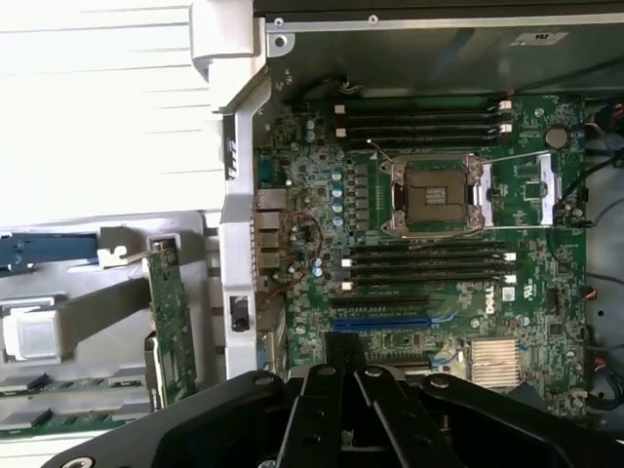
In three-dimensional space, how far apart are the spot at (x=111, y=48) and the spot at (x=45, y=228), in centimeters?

Roughly 19.1 cm in a straight line.

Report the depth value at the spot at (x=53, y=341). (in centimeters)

Approximately 23.4 cm.

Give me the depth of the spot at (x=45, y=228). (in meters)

0.375 m.

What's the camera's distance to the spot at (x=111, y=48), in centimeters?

37.9 cm from the camera.

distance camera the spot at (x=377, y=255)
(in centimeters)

Approximately 35.6 cm.

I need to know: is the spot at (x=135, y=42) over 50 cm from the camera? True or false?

false

